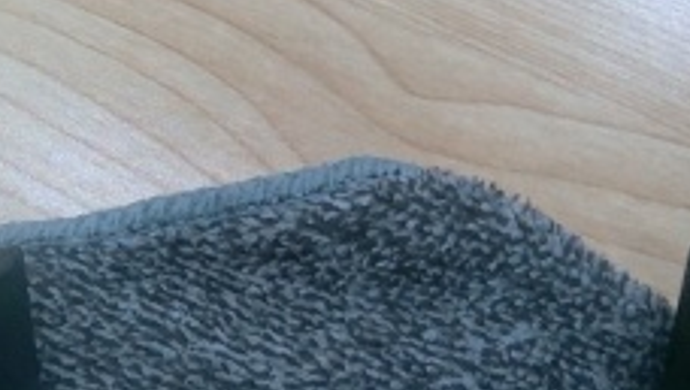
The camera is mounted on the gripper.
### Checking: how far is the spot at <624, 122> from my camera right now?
Approximately 12.5 cm

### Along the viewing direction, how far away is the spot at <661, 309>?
Approximately 9.2 cm

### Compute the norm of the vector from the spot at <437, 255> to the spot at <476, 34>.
Approximately 5.9 cm

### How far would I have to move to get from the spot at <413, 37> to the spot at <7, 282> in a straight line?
Approximately 8.9 cm

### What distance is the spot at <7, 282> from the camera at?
Approximately 7.3 cm

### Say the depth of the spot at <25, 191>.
Approximately 10.9 cm

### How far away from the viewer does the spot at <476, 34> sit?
Approximately 13.3 cm

